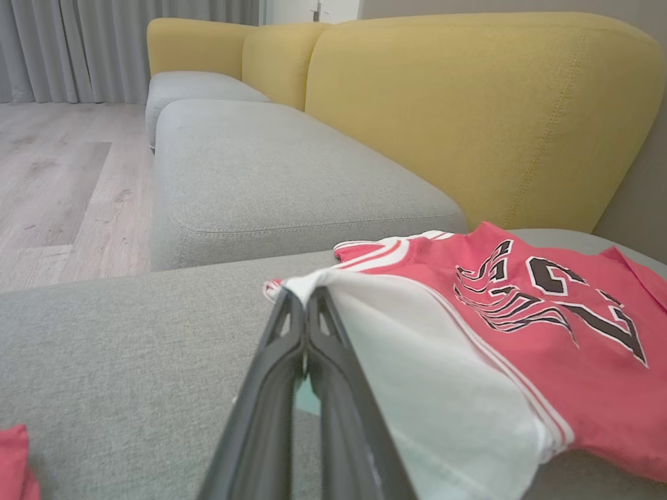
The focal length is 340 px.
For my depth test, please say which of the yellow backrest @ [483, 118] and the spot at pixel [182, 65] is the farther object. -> the spot at pixel [182, 65]
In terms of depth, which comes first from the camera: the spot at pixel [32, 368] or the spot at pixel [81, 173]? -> the spot at pixel [32, 368]
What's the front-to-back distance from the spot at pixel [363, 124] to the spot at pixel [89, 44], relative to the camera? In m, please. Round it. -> 1.5 metres
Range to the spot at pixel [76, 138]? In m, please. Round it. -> 1.8 metres
